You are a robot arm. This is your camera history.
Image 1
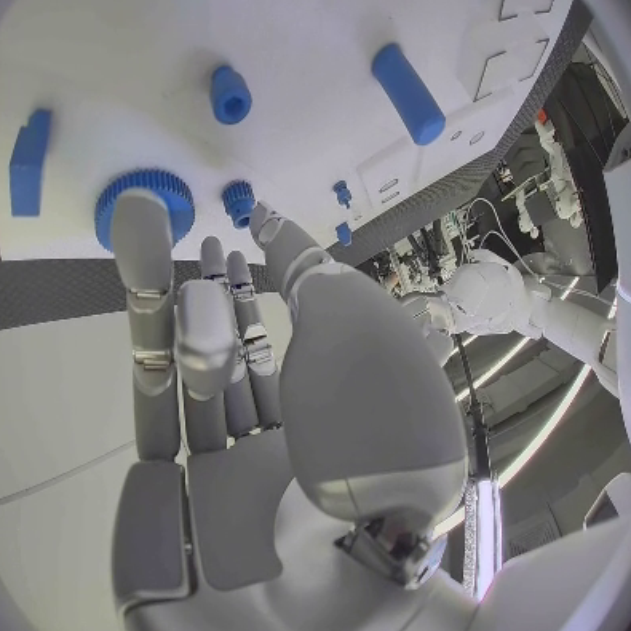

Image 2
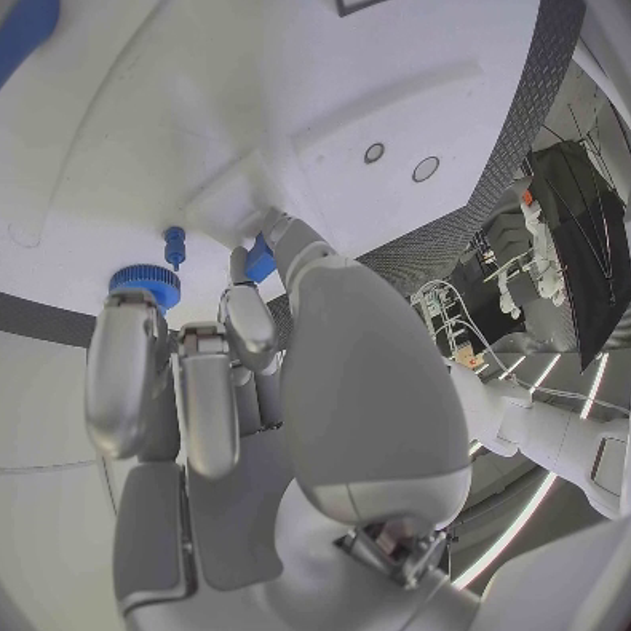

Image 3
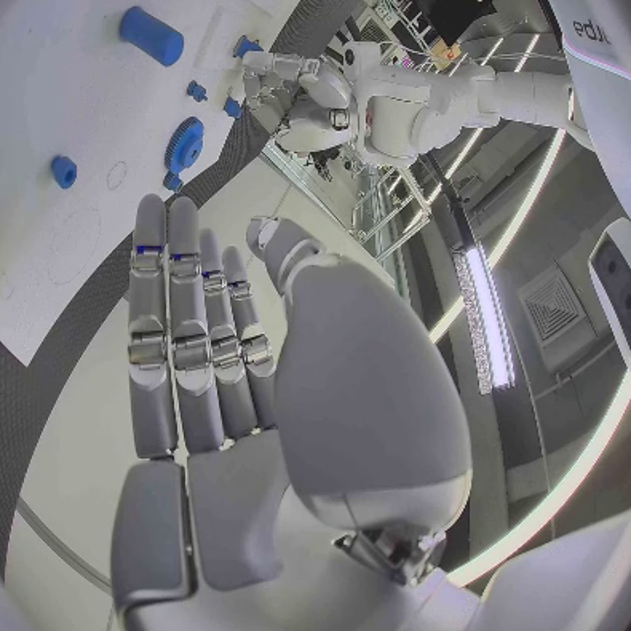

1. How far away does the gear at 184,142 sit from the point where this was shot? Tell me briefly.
18.7 cm from the camera.
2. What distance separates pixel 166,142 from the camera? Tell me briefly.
Approximately 17.0 cm.
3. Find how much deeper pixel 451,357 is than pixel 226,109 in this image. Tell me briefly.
Approximately 192.9 cm.
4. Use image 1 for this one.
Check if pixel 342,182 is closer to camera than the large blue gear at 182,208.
No.
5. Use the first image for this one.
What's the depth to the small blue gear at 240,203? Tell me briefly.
12.5 cm from the camera.
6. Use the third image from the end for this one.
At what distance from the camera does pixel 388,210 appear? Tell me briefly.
Around 34.0 cm.
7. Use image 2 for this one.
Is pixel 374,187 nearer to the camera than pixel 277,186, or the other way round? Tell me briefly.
That would be pixel 277,186.
